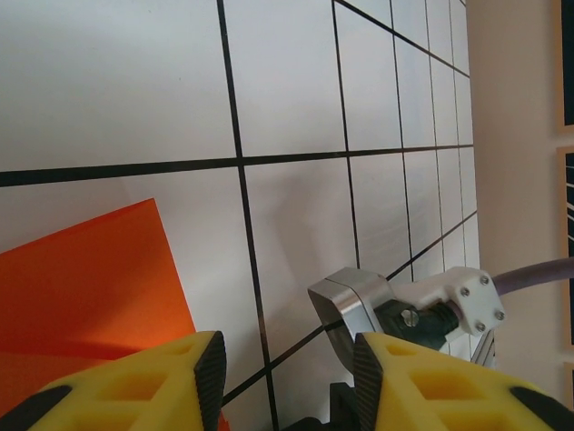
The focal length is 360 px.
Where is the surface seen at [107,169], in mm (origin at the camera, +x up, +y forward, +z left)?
(15, 116, 58)

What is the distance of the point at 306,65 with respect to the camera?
20.4 centimetres

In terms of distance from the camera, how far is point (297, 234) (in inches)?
7.67

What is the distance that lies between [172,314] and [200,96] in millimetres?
86

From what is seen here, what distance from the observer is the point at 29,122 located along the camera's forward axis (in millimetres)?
99

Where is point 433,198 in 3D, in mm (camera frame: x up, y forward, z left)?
(18, 385, -157)

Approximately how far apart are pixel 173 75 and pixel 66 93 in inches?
1.59

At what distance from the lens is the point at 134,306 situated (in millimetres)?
121

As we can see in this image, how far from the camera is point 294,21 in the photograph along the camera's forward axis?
0.642 feet

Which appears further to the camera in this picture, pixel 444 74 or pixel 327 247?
pixel 444 74

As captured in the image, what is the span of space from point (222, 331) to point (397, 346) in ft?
0.298

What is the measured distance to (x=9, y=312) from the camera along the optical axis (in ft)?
0.306

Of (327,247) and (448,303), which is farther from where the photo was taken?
(327,247)

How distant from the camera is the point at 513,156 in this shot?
57.1cm

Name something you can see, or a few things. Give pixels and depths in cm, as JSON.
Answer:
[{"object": "paper", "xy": [86, 278], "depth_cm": 10.9}]

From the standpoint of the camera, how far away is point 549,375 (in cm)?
60.0

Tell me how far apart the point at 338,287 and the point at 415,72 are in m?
0.282

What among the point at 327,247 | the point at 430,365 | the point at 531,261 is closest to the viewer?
the point at 430,365
